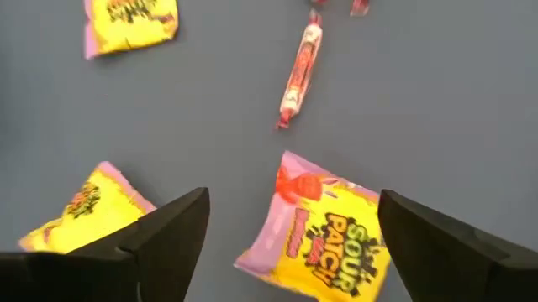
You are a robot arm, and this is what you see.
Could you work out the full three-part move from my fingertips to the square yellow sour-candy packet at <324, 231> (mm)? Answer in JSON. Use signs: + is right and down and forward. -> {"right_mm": 17, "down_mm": 31, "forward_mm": 21}
